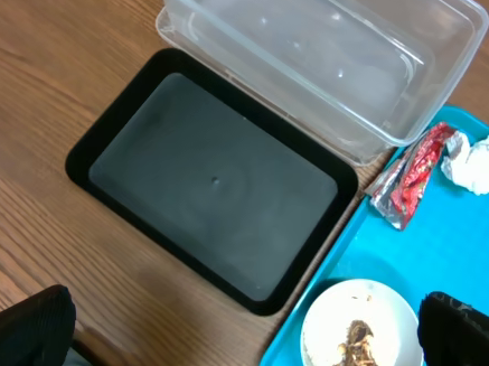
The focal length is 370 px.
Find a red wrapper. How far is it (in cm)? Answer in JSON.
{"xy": [397, 187], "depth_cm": 40.4}
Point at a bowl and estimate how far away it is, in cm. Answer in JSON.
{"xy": [357, 300], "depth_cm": 38.4}
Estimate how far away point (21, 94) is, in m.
0.421
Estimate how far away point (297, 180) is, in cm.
42.0
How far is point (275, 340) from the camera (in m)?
0.372
